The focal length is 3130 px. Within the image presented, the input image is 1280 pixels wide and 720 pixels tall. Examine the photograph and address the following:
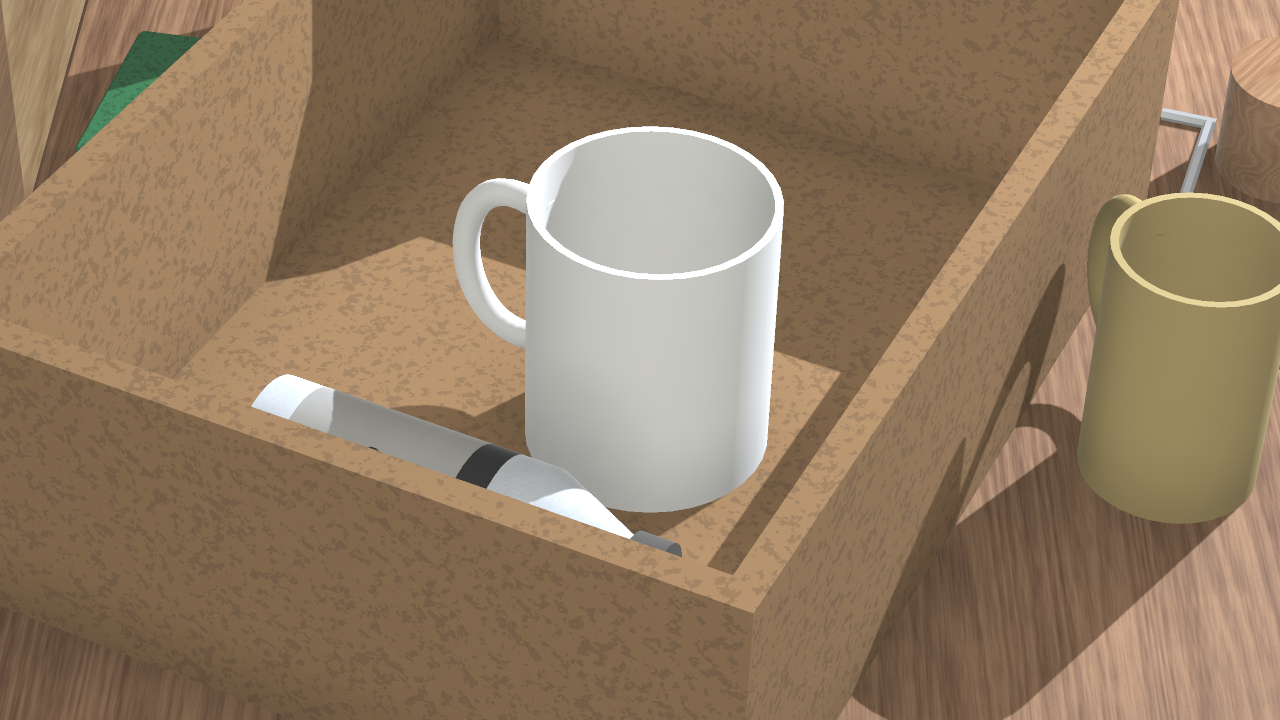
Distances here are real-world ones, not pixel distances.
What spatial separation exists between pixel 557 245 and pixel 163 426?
15.8 cm

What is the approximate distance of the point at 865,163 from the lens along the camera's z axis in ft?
4.21

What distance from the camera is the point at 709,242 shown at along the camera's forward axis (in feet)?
3.74

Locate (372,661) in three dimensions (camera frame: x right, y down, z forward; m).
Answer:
(-0.085, 0.096, 1.001)

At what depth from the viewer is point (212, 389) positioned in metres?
1.16

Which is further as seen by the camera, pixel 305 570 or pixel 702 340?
pixel 702 340

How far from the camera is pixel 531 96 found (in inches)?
51.77

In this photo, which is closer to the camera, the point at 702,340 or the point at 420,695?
the point at 420,695

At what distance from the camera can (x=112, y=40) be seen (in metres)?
1.34

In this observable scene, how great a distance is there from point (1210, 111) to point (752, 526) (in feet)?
1.10

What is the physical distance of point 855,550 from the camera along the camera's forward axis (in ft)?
3.27

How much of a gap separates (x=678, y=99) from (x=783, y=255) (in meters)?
0.11

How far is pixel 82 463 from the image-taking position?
3.309 ft

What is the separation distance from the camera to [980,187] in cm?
127.4

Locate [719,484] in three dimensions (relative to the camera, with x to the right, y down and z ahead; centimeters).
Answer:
(2.8, 4.4, 111.9)

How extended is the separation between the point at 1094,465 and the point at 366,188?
32.2 cm

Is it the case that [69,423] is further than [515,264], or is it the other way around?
[515,264]
